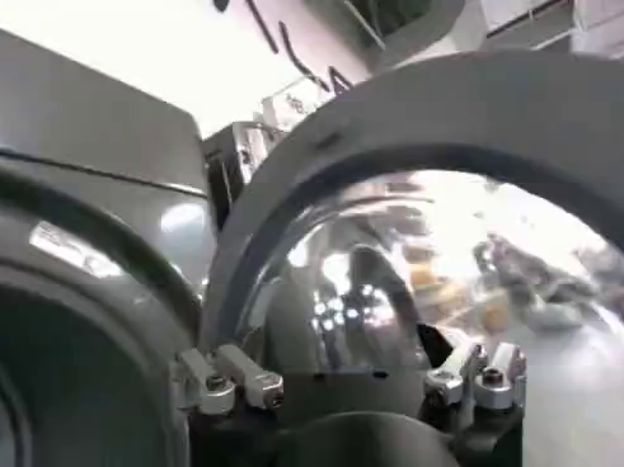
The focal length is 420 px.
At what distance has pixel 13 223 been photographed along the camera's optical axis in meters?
0.381

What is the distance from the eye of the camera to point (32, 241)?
1.280 feet

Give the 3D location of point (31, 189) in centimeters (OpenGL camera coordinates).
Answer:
(-26.2, 4.1, -39.9)

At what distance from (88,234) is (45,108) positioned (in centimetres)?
14.4

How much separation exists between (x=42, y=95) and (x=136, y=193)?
0.453 ft

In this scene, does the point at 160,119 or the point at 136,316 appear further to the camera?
the point at 160,119

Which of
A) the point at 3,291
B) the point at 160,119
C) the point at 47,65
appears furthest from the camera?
the point at 160,119

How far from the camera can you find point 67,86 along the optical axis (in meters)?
0.482

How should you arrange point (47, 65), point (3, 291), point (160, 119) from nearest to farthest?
point (3, 291) → point (47, 65) → point (160, 119)

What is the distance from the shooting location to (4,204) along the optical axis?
0.379 metres

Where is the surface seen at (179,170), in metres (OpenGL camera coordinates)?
(-0.187, 0.089, -0.602)

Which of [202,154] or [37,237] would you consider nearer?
[37,237]

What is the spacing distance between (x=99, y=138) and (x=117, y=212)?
9.1 centimetres

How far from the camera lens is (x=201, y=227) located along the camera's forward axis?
60.4 cm

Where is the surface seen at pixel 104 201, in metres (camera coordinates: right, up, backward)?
(-0.232, 0.036, -0.477)

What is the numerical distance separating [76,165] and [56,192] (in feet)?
0.193

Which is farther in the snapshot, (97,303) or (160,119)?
(160,119)

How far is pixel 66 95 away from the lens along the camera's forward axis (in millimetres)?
477

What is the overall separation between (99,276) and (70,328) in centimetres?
5.6

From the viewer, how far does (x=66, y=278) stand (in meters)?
0.403

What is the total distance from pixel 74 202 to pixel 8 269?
8.7 centimetres

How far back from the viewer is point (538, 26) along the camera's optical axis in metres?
5.133

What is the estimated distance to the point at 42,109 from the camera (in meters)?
0.447
